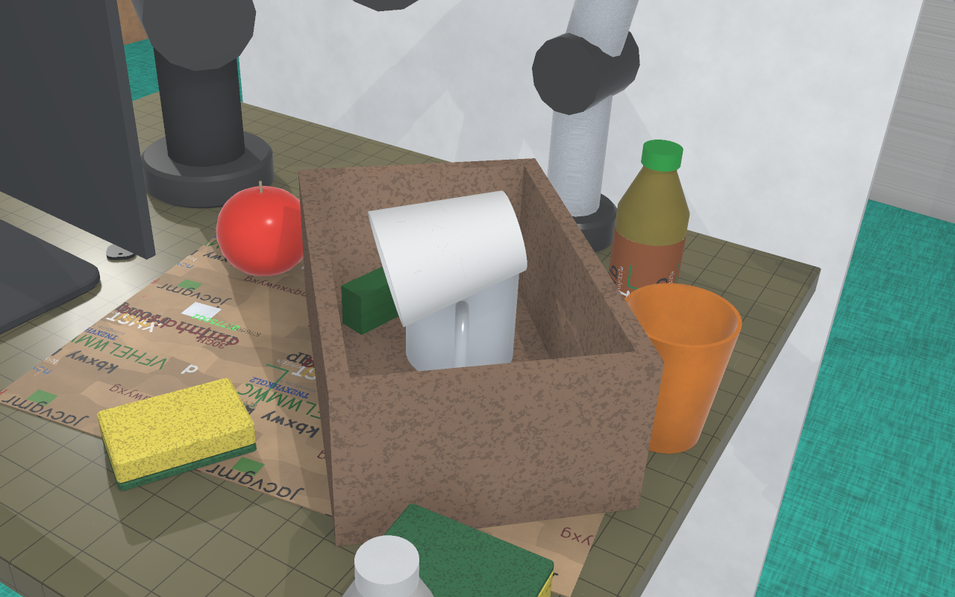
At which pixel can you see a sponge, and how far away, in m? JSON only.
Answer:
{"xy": [175, 433], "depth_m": 0.648}

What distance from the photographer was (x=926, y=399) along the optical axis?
6.570ft

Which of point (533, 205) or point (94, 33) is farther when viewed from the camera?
point (533, 205)

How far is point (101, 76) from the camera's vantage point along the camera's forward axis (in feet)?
1.925

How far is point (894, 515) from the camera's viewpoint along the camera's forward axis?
1.709 meters

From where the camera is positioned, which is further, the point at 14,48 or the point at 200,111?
the point at 200,111

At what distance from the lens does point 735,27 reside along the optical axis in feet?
3.288

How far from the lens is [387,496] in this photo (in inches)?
23.19

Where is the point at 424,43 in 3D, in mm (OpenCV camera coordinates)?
(-67, -319, 1208)

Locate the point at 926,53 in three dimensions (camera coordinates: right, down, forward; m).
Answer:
(1.193, -0.651, 2.565)

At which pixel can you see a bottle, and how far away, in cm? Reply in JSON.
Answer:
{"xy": [650, 222], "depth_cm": 73.0}

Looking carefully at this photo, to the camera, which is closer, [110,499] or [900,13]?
[110,499]

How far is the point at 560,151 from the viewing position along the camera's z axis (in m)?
0.898

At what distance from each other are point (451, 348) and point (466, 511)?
0.154 metres

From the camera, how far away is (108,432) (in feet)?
2.119

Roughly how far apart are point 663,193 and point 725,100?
36.6 cm

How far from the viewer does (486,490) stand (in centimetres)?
60.4

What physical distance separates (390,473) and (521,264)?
6.80 inches

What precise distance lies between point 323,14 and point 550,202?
2.129 feet
